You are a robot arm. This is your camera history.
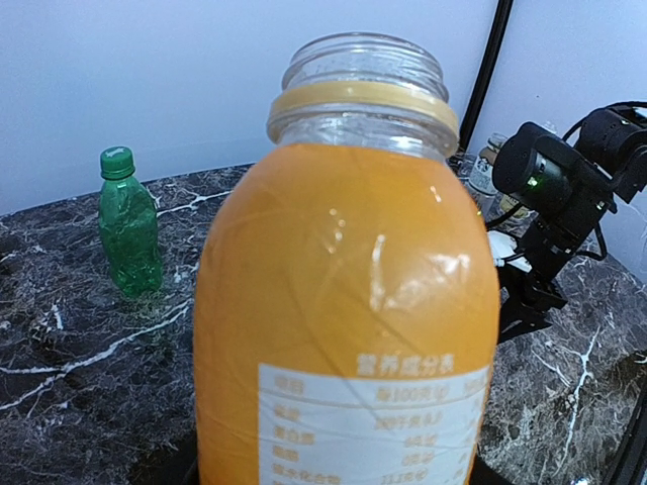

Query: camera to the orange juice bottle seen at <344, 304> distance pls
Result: 0.045 m
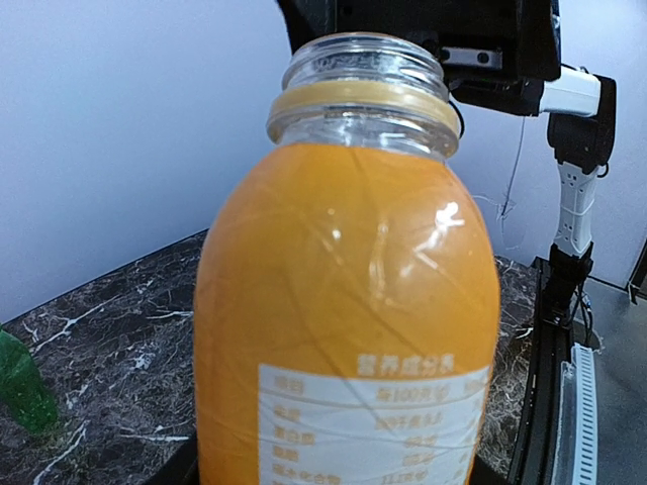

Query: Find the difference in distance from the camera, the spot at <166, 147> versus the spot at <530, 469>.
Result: 0.364 m
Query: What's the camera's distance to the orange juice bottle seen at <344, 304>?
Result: 0.045 m
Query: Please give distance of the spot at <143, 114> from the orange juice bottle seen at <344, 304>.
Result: 0.679 m
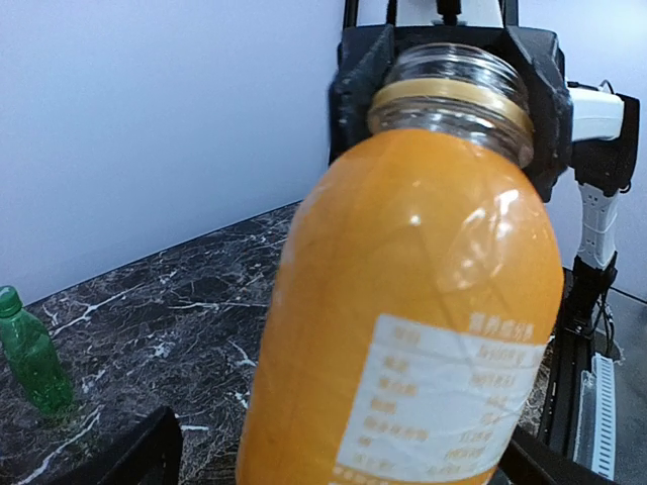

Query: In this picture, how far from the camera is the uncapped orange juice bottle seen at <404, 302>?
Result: 0.052 m
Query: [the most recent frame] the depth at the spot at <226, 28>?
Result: 0.617 m
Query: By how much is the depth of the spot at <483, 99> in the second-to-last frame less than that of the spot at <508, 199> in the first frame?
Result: 0.350 m
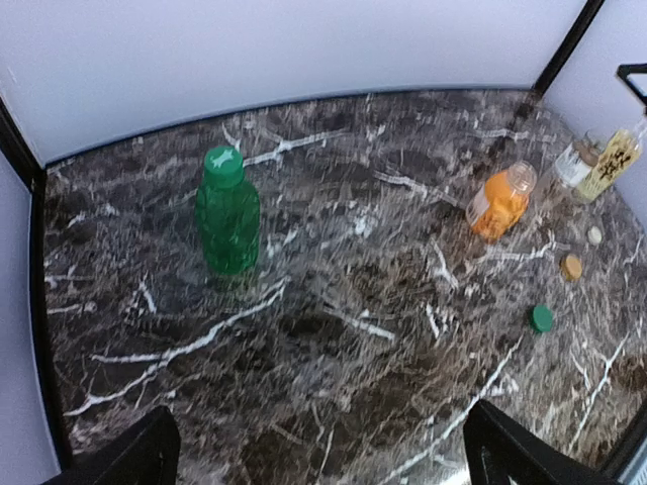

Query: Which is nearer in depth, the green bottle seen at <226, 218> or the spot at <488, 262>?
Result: the green bottle seen at <226, 218>
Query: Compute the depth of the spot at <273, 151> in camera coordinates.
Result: 0.469 m
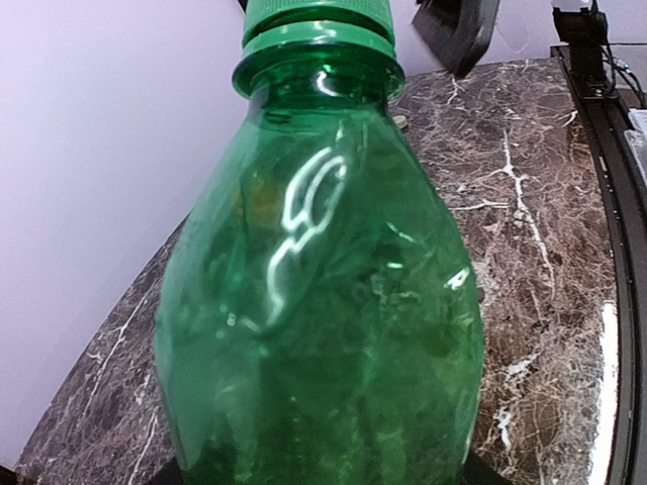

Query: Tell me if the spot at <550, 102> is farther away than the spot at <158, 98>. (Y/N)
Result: N
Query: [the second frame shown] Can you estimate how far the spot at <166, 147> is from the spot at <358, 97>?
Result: 0.694 m
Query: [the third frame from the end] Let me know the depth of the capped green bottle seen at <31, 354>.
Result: 0.254 m
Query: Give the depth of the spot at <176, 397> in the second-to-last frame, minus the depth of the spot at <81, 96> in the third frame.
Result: -0.148 m
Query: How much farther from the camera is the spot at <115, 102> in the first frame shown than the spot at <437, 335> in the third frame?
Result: 0.396 m
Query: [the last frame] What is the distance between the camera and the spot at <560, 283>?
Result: 0.246 m
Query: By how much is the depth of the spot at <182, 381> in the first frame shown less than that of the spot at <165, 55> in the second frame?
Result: 0.287 m
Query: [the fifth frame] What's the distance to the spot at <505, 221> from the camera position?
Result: 0.321 m
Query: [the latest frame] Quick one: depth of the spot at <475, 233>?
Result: 0.331 m
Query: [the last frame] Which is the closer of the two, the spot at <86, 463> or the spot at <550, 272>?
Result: the spot at <550, 272>
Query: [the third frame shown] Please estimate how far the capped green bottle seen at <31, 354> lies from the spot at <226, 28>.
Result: 0.679 m
